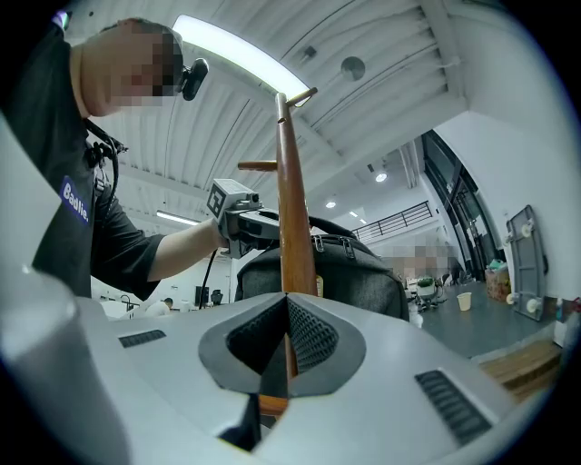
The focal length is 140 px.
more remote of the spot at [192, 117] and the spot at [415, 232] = spot at [415, 232]
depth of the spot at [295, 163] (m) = 0.2
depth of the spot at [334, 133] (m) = 1.5
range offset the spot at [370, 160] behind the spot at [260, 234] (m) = 1.3
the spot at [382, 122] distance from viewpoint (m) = 1.2
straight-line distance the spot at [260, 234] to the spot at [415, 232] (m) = 7.1
